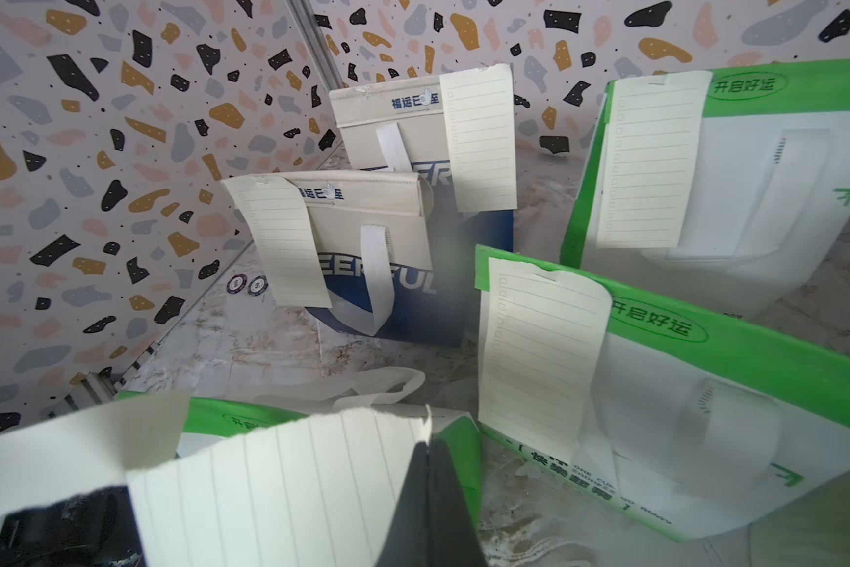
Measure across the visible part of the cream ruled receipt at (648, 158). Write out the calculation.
Real size ≈ 7.5 cm
Edge pixels: (603, 150), (694, 166)
Apparent size = sqrt((694 - 603)^2 + (166 - 150)^2) = 92 px
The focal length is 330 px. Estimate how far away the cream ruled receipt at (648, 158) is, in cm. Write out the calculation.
Distance = focal length * real size / apparent size = 330 * 7.5 / 92 = 26.9 cm
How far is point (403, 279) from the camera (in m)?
0.33
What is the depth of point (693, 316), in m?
0.16
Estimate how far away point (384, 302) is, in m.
0.34
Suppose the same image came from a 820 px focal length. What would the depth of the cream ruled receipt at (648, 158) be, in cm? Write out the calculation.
Distance = focal length * real size / apparent size = 820 * 7.5 / 92 = 66.8 cm
